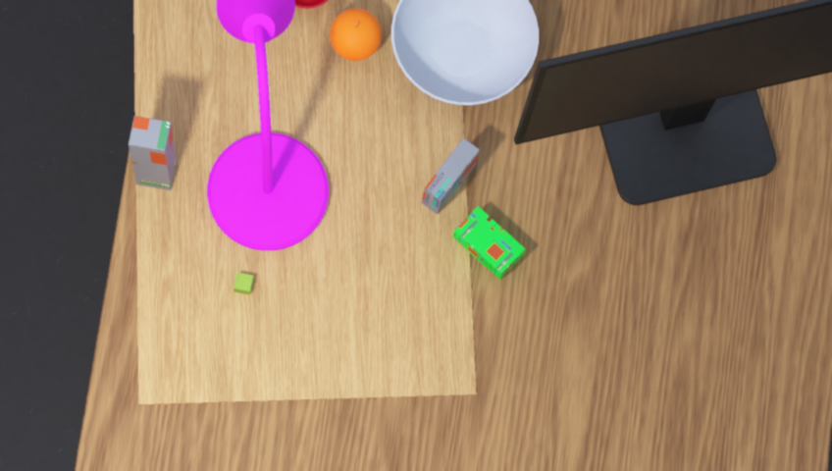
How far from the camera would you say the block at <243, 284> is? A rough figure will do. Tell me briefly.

Estimated at 3.2 m.

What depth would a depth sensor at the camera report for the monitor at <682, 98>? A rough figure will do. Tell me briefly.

Maybe 3.1 m.

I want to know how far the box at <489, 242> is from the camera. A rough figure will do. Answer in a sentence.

It's about 3.2 m away.

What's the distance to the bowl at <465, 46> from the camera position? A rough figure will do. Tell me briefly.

3.3 m from the camera.

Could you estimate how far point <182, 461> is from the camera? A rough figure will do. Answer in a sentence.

That's 3.1 m.

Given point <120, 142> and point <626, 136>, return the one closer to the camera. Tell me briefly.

Point <626, 136>, it seems.

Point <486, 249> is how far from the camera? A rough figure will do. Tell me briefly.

About 3.2 m from the camera.

